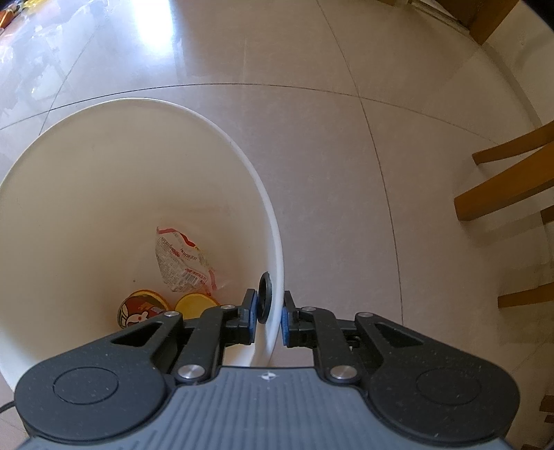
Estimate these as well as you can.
Need depth of the surface at (362, 172) from the camera. A rough figure will do.
=> 49 centimetres
Estimate depth: the surface at (253, 144). A rough figure will do.
=> 46 centimetres
Say whether the surface at (337, 35) is located less than 100 centimetres from the camera that shot this.
=> Yes
